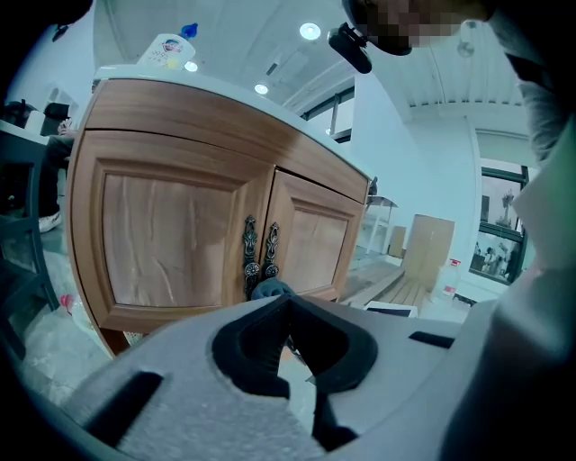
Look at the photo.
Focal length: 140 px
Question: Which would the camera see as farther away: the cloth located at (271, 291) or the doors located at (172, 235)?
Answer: The cloth

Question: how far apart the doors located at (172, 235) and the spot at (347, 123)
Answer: 444.3 cm

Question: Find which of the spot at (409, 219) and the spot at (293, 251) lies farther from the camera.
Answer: The spot at (409, 219)

